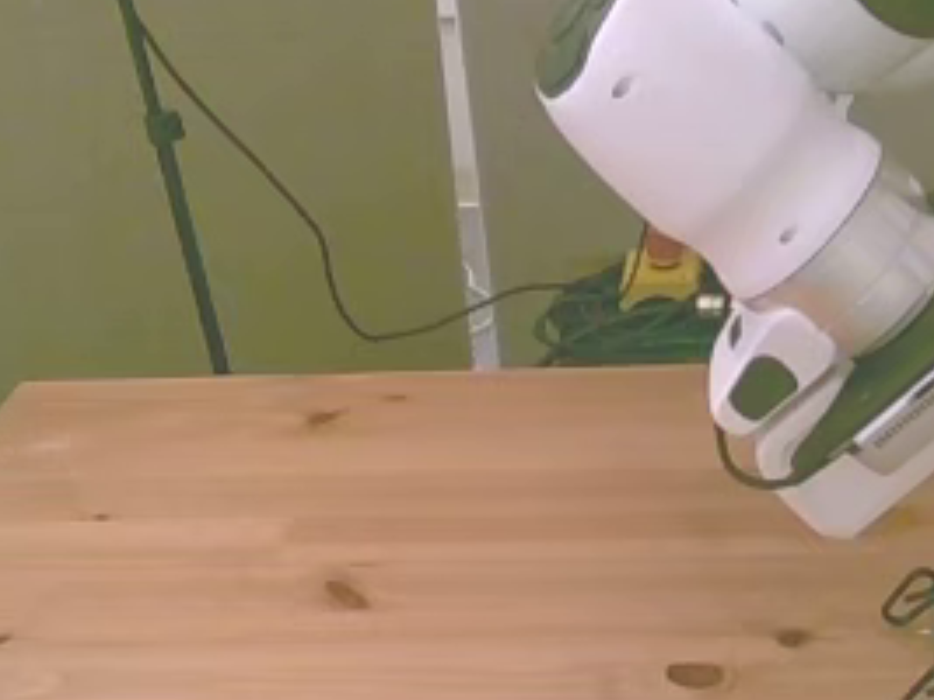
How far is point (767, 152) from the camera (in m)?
0.528
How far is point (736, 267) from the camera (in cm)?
55.9
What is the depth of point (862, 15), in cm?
53.7
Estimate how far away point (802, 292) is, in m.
0.552
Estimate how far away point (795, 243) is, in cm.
54.2
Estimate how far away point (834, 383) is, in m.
0.589
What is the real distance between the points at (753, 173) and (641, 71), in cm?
5.7
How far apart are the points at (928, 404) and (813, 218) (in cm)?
11.1
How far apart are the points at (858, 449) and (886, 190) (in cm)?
12.2
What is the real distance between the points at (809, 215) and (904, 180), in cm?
5.0
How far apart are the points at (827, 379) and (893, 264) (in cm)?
6.3
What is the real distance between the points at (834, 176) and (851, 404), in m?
0.110
